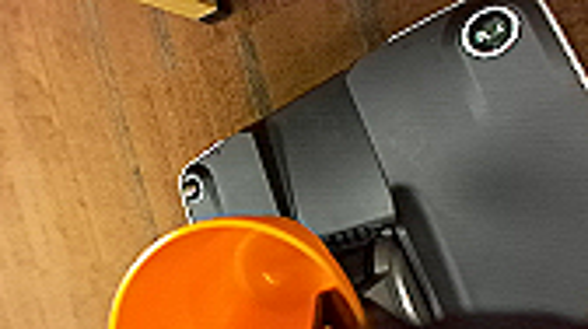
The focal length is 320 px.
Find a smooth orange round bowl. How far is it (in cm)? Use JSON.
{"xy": [239, 271], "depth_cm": 16.7}
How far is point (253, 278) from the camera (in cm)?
17.0
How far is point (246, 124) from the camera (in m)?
0.89
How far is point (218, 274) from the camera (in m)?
0.16
